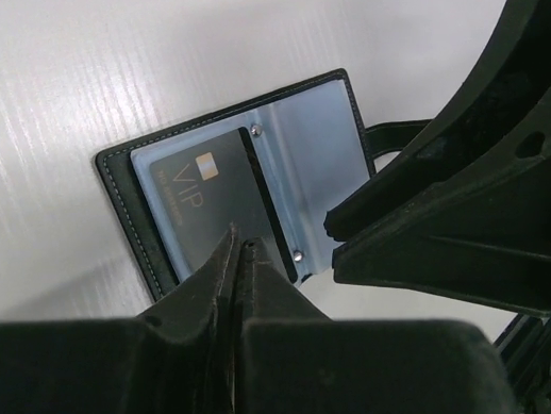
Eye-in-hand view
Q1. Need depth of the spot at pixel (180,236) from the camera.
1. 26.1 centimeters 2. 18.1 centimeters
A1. 2.

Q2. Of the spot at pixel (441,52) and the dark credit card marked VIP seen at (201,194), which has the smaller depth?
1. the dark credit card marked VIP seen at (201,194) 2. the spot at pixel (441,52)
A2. 1.

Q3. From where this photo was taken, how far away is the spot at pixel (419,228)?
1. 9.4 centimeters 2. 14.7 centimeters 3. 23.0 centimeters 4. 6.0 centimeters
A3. 2.

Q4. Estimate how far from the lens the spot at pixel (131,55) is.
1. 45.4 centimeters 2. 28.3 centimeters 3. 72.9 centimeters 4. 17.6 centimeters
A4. 4.

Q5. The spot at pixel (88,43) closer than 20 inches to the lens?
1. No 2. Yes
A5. 2.

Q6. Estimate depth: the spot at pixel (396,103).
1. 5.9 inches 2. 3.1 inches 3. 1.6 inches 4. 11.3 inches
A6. 4.

